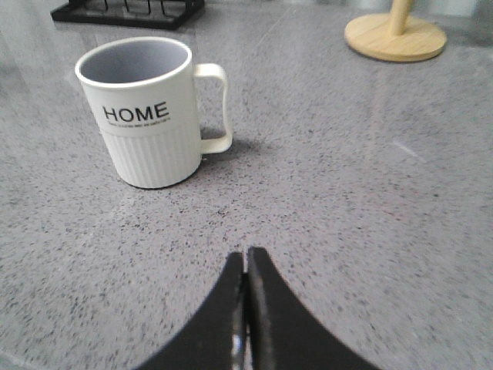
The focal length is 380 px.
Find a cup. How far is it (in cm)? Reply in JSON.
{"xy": [148, 112], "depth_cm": 25.3}
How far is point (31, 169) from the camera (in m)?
0.331
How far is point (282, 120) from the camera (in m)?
0.372
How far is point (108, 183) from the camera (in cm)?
31.3
